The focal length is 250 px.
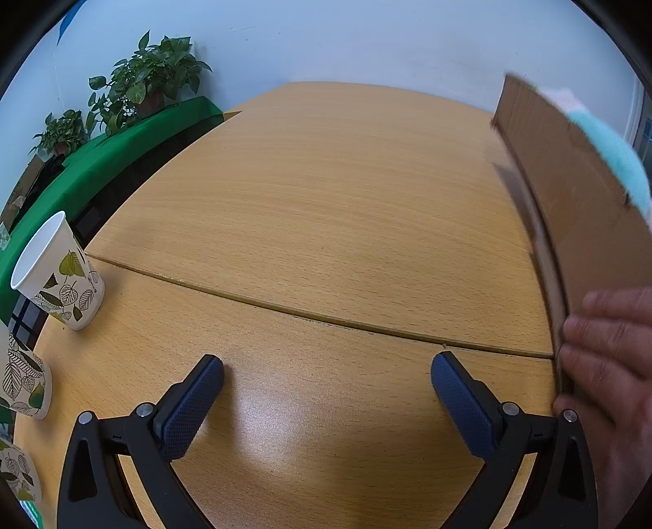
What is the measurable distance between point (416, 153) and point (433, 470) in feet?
0.96

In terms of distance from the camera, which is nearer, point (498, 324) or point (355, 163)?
point (498, 324)

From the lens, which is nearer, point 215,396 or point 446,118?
point 215,396

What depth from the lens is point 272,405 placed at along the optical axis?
0.342 ft

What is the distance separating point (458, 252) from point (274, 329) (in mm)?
130

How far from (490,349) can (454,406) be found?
54 mm

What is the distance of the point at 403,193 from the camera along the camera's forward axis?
0.645 feet

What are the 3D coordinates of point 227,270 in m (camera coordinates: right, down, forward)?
(-0.062, -0.008, 0.150)

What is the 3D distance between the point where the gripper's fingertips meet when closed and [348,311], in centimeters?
2.3

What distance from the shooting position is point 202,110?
0.70 metres

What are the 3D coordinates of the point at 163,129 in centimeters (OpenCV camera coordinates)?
(-53.4, -50.6, 57.8)

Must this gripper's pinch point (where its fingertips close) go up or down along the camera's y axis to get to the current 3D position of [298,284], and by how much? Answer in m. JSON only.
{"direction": "up", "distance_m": 0.034}

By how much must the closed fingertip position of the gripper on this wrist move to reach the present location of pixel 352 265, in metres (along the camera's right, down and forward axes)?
(0.016, -0.045, 0.020)

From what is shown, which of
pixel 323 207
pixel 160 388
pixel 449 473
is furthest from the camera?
pixel 323 207

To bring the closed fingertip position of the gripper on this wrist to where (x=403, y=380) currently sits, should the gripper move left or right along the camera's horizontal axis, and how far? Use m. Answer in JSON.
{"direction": "right", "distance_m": 0.037}

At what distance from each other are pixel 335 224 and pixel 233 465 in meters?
0.16

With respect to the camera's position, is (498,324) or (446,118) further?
(446,118)

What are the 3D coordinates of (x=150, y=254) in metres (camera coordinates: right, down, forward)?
(-0.139, -0.022, 0.162)

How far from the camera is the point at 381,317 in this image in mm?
129

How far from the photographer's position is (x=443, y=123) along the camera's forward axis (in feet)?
1.14

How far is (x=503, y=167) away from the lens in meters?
0.25

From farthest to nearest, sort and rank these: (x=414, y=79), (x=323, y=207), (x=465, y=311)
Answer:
(x=414, y=79) → (x=323, y=207) → (x=465, y=311)

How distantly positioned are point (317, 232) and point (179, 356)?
0.385 feet

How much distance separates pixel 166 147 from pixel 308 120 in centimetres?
64.4

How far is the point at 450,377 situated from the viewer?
3.50 inches

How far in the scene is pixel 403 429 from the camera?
95mm

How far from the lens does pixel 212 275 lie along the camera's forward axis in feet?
0.48
